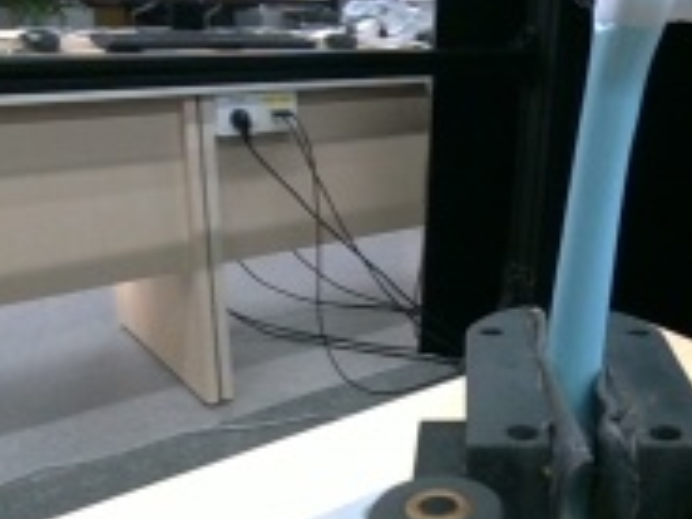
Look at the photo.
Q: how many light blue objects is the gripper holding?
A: the gripper is holding one light blue object.
Q: Estimate the camera's range to the spot at x=107, y=377. (in m)
A: roughly 2.02 m
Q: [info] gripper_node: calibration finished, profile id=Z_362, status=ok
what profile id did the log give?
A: it's Z_362
Q: Identify whichever of the spot at x=114, y=426 and the spot at x=58, y=344 lies farther from the camera.
A: the spot at x=58, y=344
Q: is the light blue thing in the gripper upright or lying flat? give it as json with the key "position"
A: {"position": "upright"}
Q: Is the spot at x=310, y=167 set back farther from the camera than the blue handle near x=592, y=227?
A: yep
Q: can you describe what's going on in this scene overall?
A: a dark gripper is holding a long light blue object on the right, above a pale surface. behind it there's a light wood desk with a power outlet and several black cables hanging down toward the grey floor. a keyboard and some other stuff sit on top of the desk.
